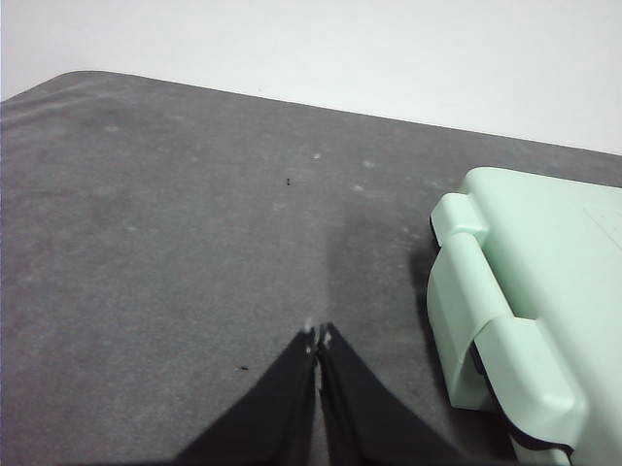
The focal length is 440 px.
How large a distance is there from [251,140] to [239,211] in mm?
170

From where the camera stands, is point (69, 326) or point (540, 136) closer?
point (69, 326)

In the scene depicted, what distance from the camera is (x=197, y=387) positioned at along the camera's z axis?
24.0cm

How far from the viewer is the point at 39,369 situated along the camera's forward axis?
0.234 metres

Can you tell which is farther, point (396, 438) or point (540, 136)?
point (540, 136)

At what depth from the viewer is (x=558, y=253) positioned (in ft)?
0.800

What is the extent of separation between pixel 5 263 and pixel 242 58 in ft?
1.543

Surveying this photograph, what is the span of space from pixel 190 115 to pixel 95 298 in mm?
354

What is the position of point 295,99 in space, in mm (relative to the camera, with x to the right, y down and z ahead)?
(-35, -211, 693)

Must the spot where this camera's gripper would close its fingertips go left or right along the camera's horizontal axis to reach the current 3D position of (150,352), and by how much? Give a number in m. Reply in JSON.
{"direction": "left", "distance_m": 0.097}

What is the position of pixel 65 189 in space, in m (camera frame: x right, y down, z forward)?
(-0.216, -0.038, 0.379)

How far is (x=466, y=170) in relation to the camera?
56.7cm

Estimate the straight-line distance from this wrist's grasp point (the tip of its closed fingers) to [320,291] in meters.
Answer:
0.200

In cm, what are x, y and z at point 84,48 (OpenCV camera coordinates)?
(-34.5, -27.4, 65.3)

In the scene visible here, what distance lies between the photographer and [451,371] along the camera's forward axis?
249mm

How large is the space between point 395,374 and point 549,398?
10.9cm

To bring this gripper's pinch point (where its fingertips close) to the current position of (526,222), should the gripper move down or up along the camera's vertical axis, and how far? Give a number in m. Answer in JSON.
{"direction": "up", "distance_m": 0.036}

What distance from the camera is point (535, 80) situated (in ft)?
2.198

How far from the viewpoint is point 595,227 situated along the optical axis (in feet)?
0.911

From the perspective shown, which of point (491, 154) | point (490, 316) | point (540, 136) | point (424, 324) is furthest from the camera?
point (540, 136)

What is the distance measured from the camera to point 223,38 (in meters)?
0.644

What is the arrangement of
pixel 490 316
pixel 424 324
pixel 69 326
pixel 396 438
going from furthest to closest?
pixel 424 324 → pixel 69 326 → pixel 490 316 → pixel 396 438

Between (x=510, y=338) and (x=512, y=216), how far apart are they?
10.3 cm

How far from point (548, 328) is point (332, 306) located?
0.146 metres

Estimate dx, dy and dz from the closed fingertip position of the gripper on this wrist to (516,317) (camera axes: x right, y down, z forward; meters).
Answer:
(0.093, 0.010, 0.087)

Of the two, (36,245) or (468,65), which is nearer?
(36,245)

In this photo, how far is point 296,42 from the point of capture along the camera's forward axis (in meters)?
0.646
